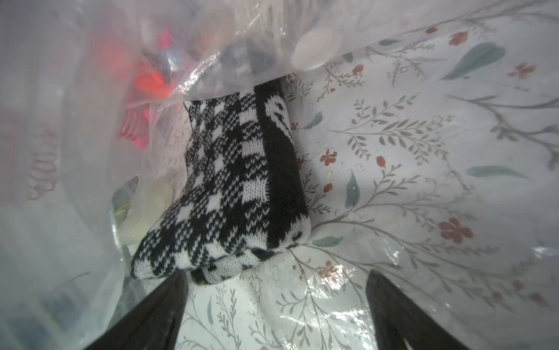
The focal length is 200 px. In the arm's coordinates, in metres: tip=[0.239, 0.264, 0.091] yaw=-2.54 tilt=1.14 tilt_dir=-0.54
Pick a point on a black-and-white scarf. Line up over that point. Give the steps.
Black-and-white scarf: pixel (236, 187)
Where the gripper would land: (348, 285)
Error right in the image ≈ -0.055 m
Error up in the image ≈ 0.068 m
Image right, in the arm's axes = (cos(yaw), sin(yaw)) = (cos(-2.54), sin(-2.54)) = (-0.824, -0.566)
Image up, in the arm's axes = (-sin(yaw), cos(yaw)) = (0.566, -0.824)
Move = error right · image right + error up · image up = -0.055 · (-0.824, -0.566) + 0.068 · (0.566, -0.824) = (0.084, -0.025) m
New position = tip + move = (0.239, 0.264) + (0.084, -0.025) = (0.323, 0.239) m
Length of the move = √(0.084² + (-0.025)²) = 0.088 m
Lined up already (within 0.02 m)? 0.088 ≥ 0.02, so no
